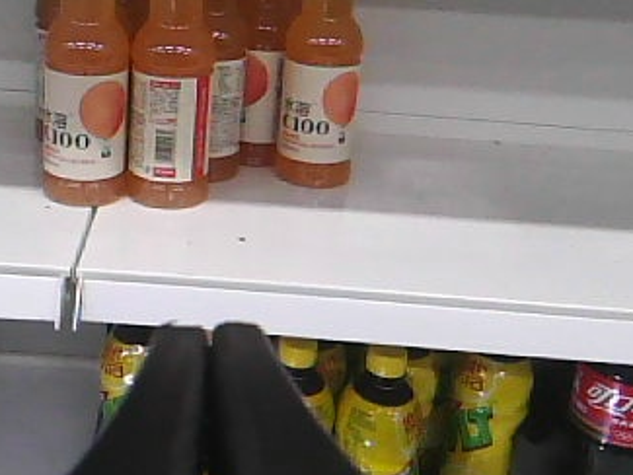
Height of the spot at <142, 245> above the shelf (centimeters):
0
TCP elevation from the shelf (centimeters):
24
